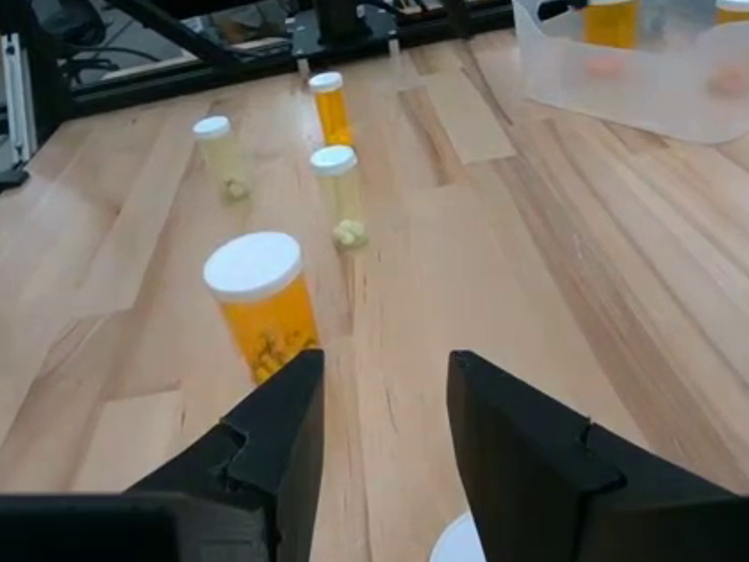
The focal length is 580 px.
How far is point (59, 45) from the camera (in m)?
0.683
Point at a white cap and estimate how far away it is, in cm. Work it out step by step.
Location: (254, 266)
Endpoints: (206, 283), (300, 251)
Apparent span = √((300 - 206)² + (283 - 251)²) = 99 px
True span ≈ 4.4 cm
Depth = focal length · true span / apparent span = 580 · 4.4 / 99 = 25.8 cm
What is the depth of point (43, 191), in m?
0.541
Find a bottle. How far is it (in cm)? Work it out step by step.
Location: (332, 161)
Endpoints: (331, 146), (348, 246)
Apparent span = √((348 - 331)² + (246 - 146)²) = 101 px
True span ≈ 6.4 cm
Depth = focal length · true span / apparent span = 580 · 6.4 / 101 = 36.8 cm
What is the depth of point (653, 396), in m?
0.241
